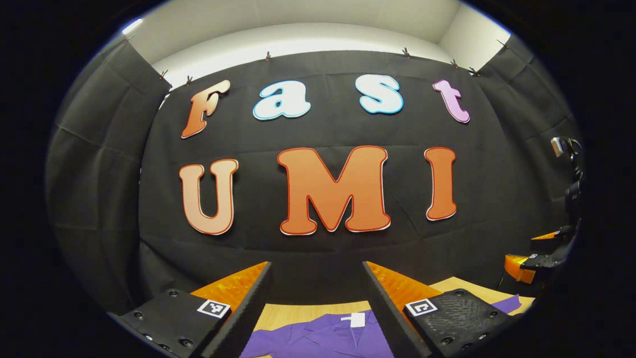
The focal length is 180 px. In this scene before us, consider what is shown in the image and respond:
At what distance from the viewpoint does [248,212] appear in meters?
0.62

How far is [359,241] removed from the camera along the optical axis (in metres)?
0.61

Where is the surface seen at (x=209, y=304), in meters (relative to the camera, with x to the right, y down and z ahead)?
(-0.054, 0.071, 0.057)

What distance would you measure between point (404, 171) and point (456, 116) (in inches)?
19.39

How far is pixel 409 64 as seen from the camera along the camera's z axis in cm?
70.2

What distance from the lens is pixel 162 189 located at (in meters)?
0.65

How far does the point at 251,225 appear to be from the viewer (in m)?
0.61

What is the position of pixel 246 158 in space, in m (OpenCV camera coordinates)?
(-0.269, -0.091, 0.644)

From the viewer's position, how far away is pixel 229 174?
63.4 cm

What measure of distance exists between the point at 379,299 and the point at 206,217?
28.96 inches

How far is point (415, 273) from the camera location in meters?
0.59

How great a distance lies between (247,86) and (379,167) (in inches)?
28.86

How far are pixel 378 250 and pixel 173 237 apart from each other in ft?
3.00

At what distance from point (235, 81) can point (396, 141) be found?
2.735 ft

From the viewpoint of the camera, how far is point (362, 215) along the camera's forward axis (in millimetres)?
602

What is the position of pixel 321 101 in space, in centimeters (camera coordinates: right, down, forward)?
(1.5, -36.3, 68.1)

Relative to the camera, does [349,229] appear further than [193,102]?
No

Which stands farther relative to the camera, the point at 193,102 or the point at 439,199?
the point at 193,102

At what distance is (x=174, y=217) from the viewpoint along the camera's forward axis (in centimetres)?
62.7

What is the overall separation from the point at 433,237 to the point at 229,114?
3.513 feet
